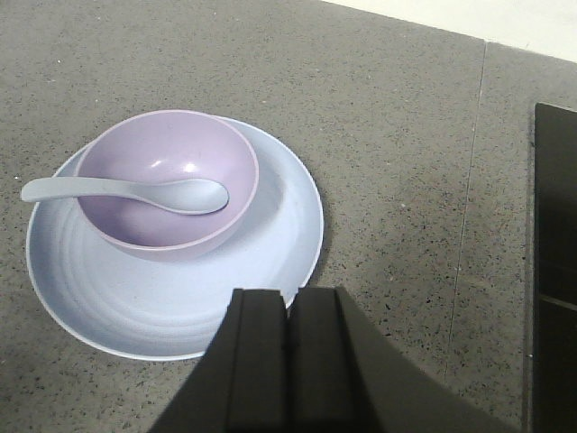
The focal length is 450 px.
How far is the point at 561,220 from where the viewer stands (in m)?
0.395

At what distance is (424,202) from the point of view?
15.92 inches

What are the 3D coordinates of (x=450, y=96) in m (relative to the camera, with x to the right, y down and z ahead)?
(0.174, -0.115, 0.493)

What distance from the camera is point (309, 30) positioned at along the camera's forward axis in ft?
1.810

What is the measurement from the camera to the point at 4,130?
0.423 metres

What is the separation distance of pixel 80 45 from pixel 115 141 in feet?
0.716

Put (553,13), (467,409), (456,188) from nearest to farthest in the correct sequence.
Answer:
(467,409)
(456,188)
(553,13)

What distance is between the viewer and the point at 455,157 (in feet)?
1.444

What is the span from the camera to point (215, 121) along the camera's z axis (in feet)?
1.188

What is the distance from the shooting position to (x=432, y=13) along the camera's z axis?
0.561 meters

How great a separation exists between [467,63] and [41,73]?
1.550 feet

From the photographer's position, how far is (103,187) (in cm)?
31.8

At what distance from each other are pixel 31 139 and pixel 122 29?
18.6cm

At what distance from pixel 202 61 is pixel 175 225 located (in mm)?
224

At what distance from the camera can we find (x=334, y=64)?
1.685 ft

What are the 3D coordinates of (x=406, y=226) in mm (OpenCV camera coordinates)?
(100, 21, 388)

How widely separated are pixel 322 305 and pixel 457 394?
25.5cm

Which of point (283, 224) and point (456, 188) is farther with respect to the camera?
point (456, 188)

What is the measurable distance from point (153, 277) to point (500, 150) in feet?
1.145

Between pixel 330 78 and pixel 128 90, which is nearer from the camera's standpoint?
pixel 128 90

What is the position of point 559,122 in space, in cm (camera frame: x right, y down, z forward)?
(28.0, -8.4, 47.2)

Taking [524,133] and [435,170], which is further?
[524,133]

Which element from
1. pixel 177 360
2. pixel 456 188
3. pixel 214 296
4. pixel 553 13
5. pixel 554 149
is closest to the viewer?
pixel 177 360
